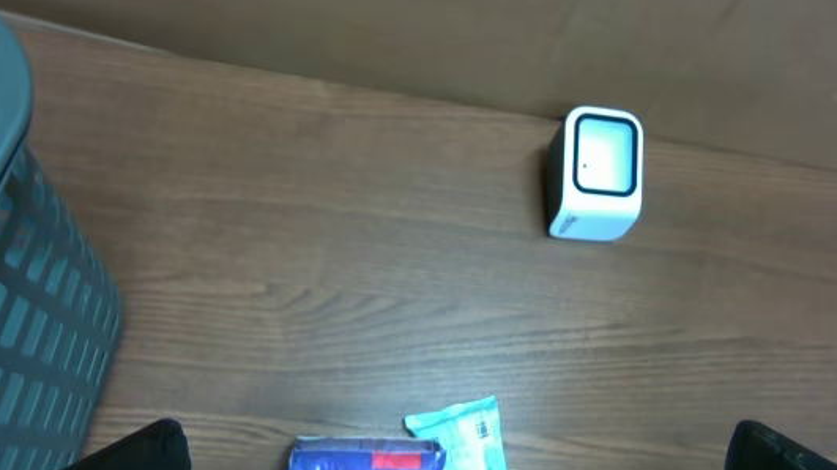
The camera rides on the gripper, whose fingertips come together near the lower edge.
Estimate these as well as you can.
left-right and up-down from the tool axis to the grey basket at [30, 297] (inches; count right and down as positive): -9.3, 2.7
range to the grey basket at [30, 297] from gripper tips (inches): 11.9
